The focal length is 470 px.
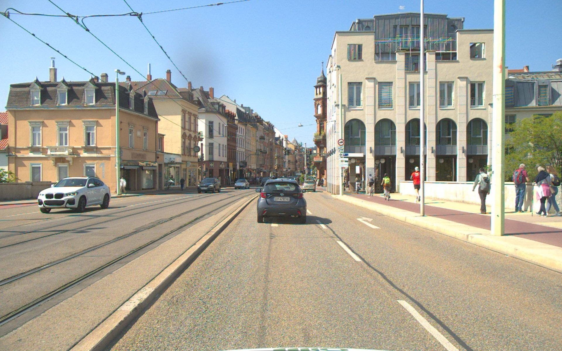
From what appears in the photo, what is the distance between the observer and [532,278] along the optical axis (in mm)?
7593

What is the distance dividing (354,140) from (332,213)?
24.5m

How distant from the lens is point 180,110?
6602cm

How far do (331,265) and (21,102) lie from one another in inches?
1900

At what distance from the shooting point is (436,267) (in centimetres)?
835

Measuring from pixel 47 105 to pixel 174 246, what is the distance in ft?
143

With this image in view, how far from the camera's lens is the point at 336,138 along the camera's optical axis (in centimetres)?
4458

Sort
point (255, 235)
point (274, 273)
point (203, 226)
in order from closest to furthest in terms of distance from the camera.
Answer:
1. point (274, 273)
2. point (255, 235)
3. point (203, 226)

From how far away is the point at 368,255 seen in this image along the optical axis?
9762 mm

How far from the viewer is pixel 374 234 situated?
13.5 m

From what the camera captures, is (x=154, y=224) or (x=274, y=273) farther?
(x=154, y=224)

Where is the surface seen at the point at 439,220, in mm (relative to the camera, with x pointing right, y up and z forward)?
(5136, -1507, 15742)

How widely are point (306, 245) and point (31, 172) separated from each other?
1753 inches

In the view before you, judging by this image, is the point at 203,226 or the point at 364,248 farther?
the point at 203,226

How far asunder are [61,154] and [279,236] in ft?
131

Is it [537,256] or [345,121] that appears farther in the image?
[345,121]

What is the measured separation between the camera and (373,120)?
146ft

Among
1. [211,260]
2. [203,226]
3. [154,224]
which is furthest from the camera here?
[154,224]

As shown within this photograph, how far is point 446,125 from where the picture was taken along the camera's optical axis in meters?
44.6

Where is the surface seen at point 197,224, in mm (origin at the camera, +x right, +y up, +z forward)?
(-2855, -1590, 15229)

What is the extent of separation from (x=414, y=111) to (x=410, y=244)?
114 ft

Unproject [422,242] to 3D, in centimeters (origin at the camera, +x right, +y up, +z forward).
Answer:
(341, -166, 1174)

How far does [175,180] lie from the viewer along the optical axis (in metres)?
64.1
